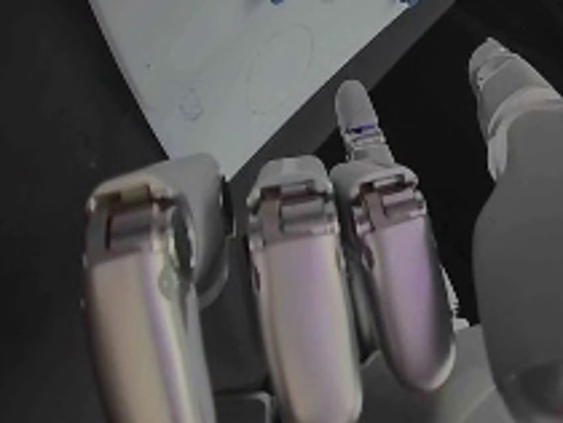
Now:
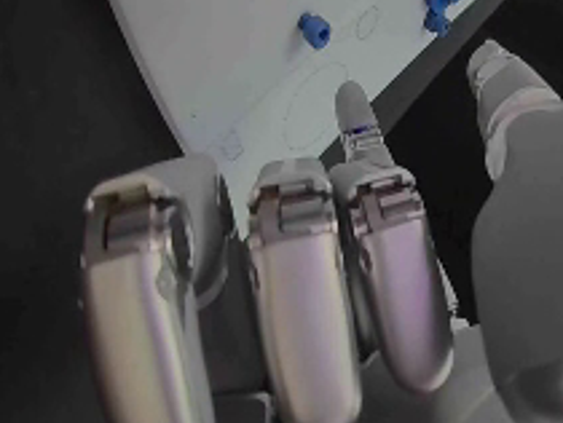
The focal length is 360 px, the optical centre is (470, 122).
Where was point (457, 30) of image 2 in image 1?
[429, 3]
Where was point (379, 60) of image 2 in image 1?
[346, 25]
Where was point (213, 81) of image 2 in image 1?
[169, 32]
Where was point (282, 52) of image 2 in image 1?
[241, 6]
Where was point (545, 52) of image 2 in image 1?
[522, 33]
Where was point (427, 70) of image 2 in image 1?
[399, 42]
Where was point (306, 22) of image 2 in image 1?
out of view
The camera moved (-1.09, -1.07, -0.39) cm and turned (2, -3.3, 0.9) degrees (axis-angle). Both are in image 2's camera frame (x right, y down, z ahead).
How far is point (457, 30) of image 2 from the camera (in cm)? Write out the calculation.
Same point in image 1: (429, 3)
Lens distortion: too large to triangulate
Depth: about 46.4 cm
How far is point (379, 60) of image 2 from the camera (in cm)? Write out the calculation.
Same point in image 1: (346, 25)
Lens distortion: too large to triangulate
Depth: about 29.9 cm
